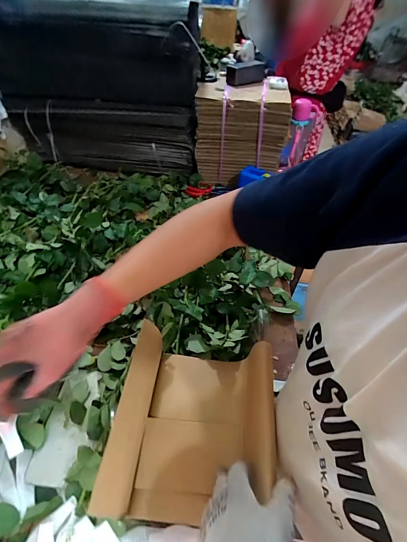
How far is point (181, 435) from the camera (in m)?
0.353
